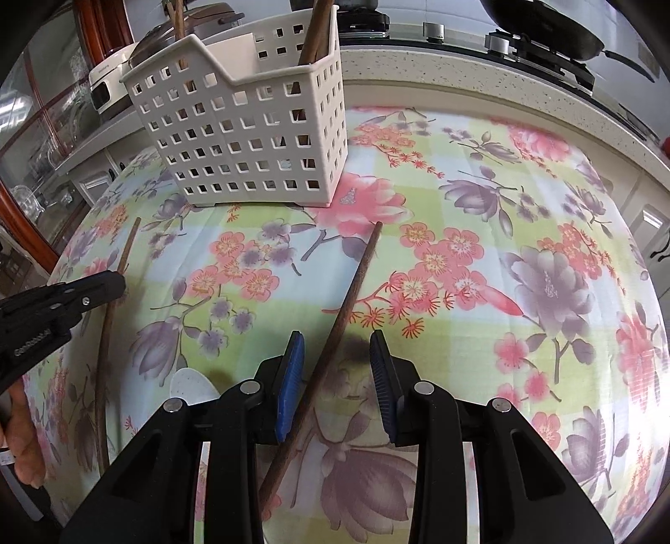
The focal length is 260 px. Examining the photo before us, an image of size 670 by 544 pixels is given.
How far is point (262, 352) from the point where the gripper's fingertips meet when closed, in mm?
43

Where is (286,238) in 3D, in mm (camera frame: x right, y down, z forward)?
(-36, -27, 180)

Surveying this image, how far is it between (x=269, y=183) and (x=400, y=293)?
123 mm

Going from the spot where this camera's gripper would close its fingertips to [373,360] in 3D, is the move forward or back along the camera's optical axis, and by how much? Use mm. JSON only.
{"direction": "back", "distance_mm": 22}

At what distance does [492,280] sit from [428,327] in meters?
0.06

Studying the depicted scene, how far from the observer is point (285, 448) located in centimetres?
10.5

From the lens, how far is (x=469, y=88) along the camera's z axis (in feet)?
0.68

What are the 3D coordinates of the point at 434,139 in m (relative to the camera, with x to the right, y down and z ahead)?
(0.109, -0.152, 0.244)

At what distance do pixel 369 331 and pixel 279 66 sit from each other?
8.32 inches

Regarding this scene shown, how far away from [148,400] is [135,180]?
1.159 ft

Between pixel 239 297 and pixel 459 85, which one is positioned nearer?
pixel 239 297

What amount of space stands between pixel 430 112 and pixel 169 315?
35.7 centimetres

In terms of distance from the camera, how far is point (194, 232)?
0.645 ft

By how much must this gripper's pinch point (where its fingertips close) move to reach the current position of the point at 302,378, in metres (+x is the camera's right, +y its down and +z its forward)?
(-0.019, 0.016, -0.004)

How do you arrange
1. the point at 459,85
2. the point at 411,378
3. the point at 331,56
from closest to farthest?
the point at 411,378
the point at 331,56
the point at 459,85

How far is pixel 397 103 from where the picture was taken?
27.2cm

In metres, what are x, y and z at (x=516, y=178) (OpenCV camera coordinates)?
(0.182, -0.100, 0.201)

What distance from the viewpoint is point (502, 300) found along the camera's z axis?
0.14m

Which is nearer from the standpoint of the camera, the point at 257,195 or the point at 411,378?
the point at 411,378

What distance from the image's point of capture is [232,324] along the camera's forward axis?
146mm

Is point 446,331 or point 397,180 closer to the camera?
point 446,331

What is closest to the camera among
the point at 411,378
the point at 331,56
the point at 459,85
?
the point at 411,378

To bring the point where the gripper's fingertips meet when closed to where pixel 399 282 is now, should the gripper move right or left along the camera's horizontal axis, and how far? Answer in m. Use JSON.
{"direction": "right", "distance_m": 0.036}

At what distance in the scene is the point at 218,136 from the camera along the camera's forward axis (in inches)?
5.68

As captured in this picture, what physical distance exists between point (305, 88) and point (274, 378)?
0.458ft

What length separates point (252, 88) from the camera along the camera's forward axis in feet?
0.37

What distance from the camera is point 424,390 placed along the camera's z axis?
76 mm
